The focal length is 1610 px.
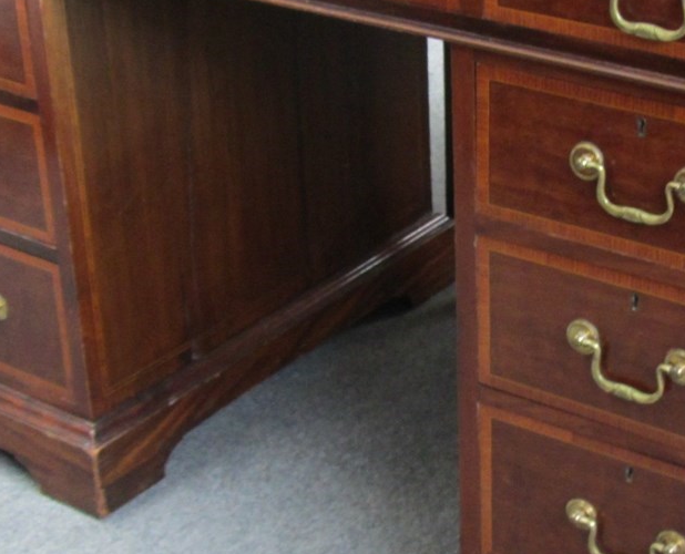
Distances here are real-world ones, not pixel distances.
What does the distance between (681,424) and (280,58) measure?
2.81 ft

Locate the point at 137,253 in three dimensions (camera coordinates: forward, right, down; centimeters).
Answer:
(194, -24, -3)

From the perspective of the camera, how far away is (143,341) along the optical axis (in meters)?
1.99

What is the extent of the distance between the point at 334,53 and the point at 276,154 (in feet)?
0.52

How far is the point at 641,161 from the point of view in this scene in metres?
1.32

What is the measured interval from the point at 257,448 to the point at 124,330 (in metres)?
0.26

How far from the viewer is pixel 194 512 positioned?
1.98m

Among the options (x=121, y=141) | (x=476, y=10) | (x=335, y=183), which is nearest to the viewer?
(x=476, y=10)

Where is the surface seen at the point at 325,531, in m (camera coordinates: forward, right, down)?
(1.93, -0.02, 0.30)

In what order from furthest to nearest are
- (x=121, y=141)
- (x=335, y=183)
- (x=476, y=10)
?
(x=335, y=183) > (x=121, y=141) > (x=476, y=10)

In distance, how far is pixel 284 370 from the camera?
7.42ft

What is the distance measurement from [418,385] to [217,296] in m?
0.32

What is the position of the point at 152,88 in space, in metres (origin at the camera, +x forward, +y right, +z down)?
(1.89, -0.22, -0.22)

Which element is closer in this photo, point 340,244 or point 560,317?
point 560,317

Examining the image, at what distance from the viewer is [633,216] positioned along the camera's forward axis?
1338 mm

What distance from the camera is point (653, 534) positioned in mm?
1483

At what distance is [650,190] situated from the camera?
4.37 ft

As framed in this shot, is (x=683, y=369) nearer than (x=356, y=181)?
Yes

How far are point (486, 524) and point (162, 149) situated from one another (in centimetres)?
63

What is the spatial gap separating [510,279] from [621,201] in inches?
6.1

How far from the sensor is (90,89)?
1.81m

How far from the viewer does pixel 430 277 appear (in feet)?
8.06

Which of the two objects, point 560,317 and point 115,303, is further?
point 115,303
